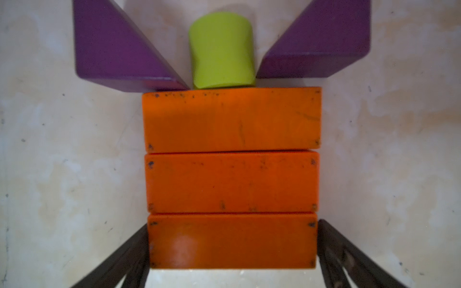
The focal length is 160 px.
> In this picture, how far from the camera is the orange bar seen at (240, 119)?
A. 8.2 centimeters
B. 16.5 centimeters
A.
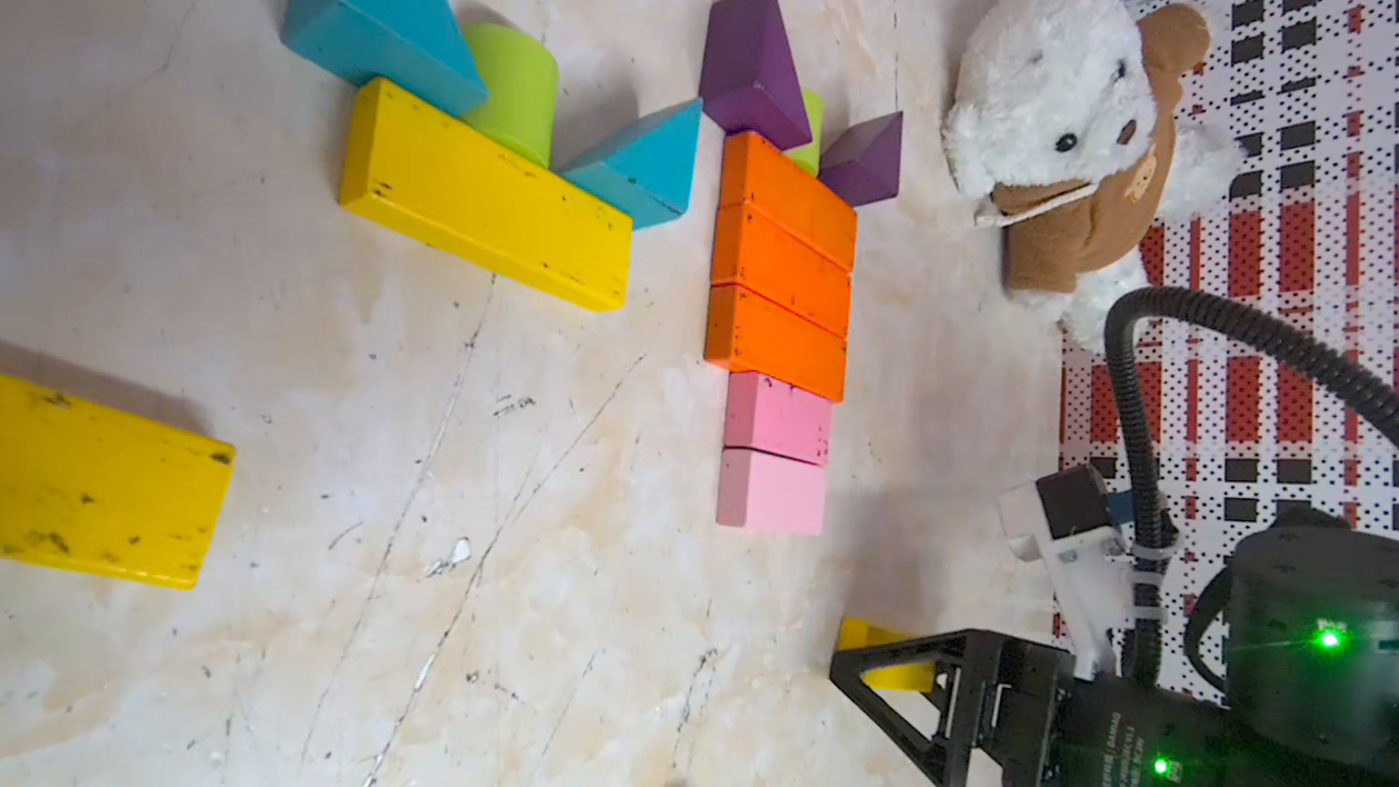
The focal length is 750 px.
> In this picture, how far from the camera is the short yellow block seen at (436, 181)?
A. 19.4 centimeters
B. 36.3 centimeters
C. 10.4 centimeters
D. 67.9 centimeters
A.
